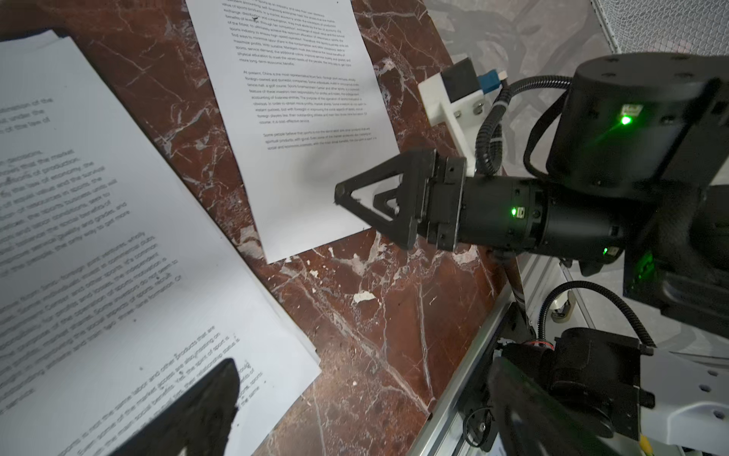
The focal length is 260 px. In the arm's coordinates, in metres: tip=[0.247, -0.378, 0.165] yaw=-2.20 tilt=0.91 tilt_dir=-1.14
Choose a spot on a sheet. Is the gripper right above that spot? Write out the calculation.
Sheet: at (284, 53)
Where the gripper would land: (266, 339)
Gap right in the image: about -0.008 m (as if seen from straight overhead; perspective puts the point's pixel right of the landing spot)
Gap up in the image: about 0.279 m
Image right, in the arm's axes = (cos(yaw), sin(yaw)) = (cos(-2.20), sin(-2.20)) = (-0.589, -0.808)
Image up, in the arm's axes = (-sin(yaw), cos(yaw)) = (0.808, -0.589)
Move = gap right * image right + gap up * image up = -0.008 * (-0.589, -0.808) + 0.279 * (0.808, -0.589) = (0.230, -0.158) m
Goal = tip + move = (0.247, -0.378) + (0.230, -0.158) = (0.477, -0.536) m
Distance to move = sqrt(0.230^2 + (-0.158)^2) = 0.279 m
Lined up (within 0.02 m)? 0.279 >= 0.02, so no
